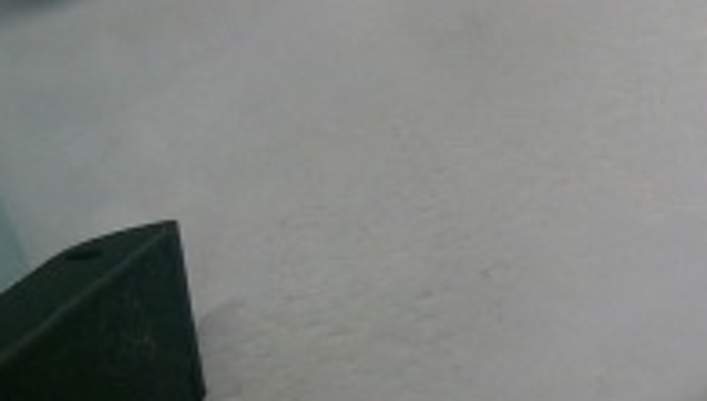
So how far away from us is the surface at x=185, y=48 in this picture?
127 mm
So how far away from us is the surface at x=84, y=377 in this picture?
71 mm
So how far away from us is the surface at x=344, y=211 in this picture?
109 mm
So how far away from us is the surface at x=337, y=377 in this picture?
97 mm
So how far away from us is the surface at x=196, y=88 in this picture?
123 mm
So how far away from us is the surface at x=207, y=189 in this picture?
114 mm
